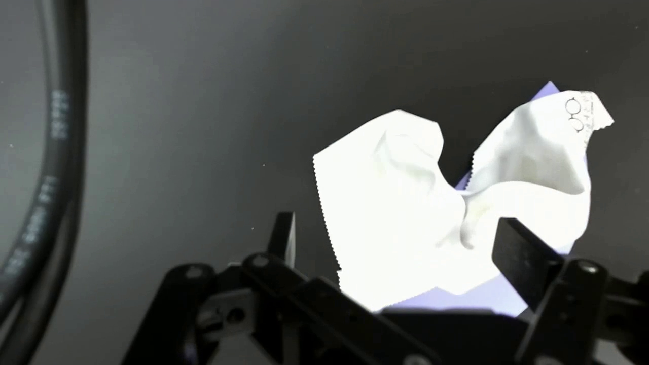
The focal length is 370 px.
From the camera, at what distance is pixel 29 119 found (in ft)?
0.796

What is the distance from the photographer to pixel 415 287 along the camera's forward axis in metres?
0.300

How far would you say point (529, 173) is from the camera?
262 millimetres

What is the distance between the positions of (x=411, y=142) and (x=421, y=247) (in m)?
0.083

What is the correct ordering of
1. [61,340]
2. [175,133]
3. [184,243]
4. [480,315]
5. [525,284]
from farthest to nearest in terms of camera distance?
1. [61,340]
2. [184,243]
3. [175,133]
4. [525,284]
5. [480,315]

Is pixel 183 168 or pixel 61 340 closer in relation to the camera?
pixel 183 168

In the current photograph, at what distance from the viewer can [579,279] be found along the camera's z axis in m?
0.106

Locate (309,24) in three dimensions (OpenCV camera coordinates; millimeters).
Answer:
(-11, -100, 231)

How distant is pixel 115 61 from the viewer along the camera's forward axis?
0.233 m

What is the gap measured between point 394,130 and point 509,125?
80mm

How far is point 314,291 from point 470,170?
0.684 feet

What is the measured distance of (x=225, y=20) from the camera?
0.228 m

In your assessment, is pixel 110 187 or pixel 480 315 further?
pixel 110 187

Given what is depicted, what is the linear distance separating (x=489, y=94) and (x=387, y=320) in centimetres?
21.4

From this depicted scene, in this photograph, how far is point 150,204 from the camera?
267 millimetres

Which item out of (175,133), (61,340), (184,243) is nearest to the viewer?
(175,133)

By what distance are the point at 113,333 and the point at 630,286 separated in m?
0.339

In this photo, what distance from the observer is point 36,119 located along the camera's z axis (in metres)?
0.243

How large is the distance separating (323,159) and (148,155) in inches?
4.73

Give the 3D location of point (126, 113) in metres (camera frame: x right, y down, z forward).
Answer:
(-0.131, -0.047, 0.245)

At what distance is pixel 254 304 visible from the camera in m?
0.114

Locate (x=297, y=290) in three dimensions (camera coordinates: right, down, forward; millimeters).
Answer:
(-7, 27, 95)

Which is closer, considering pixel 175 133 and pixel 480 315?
pixel 480 315
